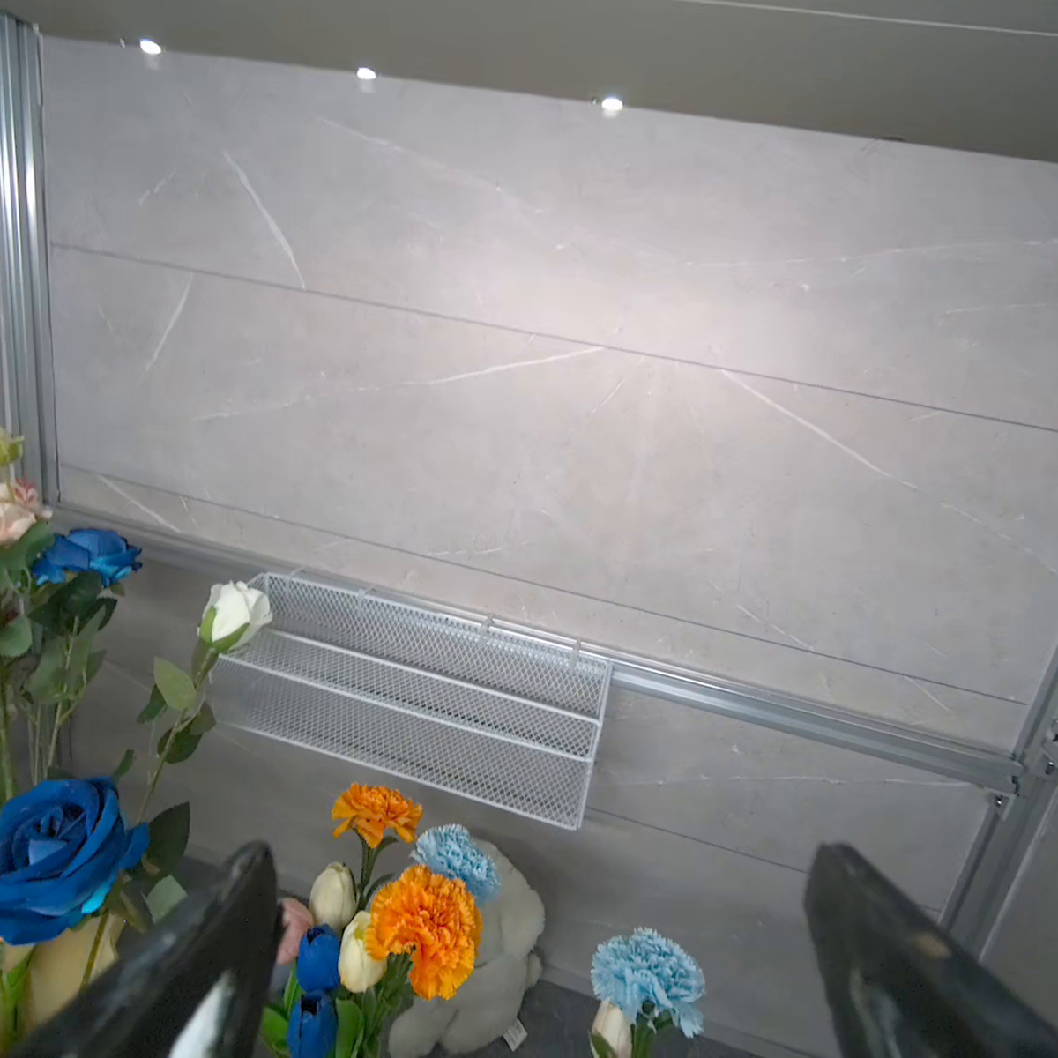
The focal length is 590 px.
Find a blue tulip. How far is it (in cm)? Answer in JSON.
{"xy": [319, 949], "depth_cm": 40.9}
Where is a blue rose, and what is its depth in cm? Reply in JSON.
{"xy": [61, 850], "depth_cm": 27.9}
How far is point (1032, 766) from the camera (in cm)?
58.1
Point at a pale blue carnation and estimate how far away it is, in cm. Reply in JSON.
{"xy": [643, 967], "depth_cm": 38.1}
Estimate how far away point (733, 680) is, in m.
0.65
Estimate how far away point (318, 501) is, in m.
0.70
